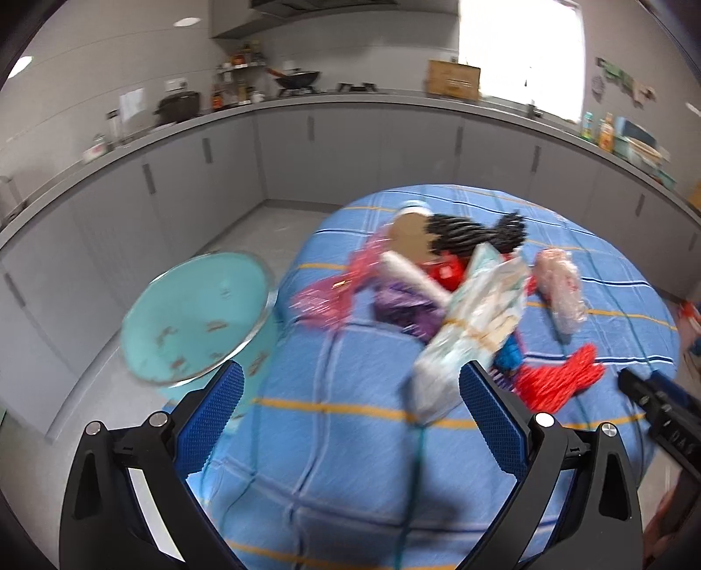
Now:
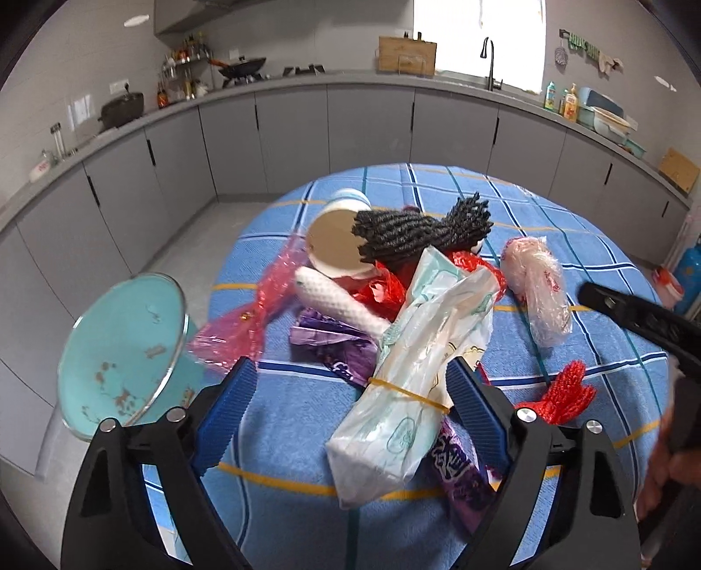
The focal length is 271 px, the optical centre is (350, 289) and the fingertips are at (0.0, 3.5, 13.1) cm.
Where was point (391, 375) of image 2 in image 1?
[462, 316]
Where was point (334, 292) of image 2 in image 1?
[413, 270]
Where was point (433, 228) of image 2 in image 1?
[485, 232]
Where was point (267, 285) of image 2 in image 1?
[358, 262]
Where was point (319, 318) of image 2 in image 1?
[399, 289]
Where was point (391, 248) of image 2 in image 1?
[456, 242]
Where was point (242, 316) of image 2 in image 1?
[336, 284]
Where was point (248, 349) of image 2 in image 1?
[338, 311]
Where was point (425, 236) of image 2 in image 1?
[479, 237]
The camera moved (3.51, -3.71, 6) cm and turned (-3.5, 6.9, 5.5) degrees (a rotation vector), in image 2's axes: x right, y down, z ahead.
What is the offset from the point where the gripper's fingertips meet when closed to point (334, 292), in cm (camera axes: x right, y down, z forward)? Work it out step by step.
Match in image 1: (413, 270)
Lens distortion: small
Without the rotation = (413, 270) rotated by (3.5, -6.9, -5.5) degrees = (377, 249)
Disparity in x = 377 - 334 = 43 px
Pixels from centre = 377 - 350 = 27 px
Depth = (focal length * move right - pixels from centre * move ahead) / disparity = (271 * 3.51 - 27 * 6) / 43 = (951.21 - 162) / 43 = 789.21 / 43 = 18.4 cm
Right of the camera = (x - centre x) * depth / focal length = (334 - 350) * 18.4 / 271 = -1.1 cm
Down from the camera = (y - centre y) * depth / focal length = (292 - 289) * 18.4 / 271 = 0.2 cm
Offset = (right, down, depth) - fingertips = (-1.1, 0.2, 18.4) - (0.0, 3.5, 13.1) = (-1.1, -3.3, 5.3) cm
Between the fingers? no
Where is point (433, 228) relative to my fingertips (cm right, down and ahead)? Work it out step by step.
Match in image 1: (485, 232)
Lens distortion: too large to triangulate
Estimated depth ~ 18.6 cm
Right of the camera ~ 6.0 cm
Down from the camera ~ -4.4 cm
Offset = (right, down, depth) - fingertips = (6.0, -4.4, 18.6) - (0.0, 3.5, 13.1) = (6.0, -7.9, 5.5) cm
Between the fingers? no
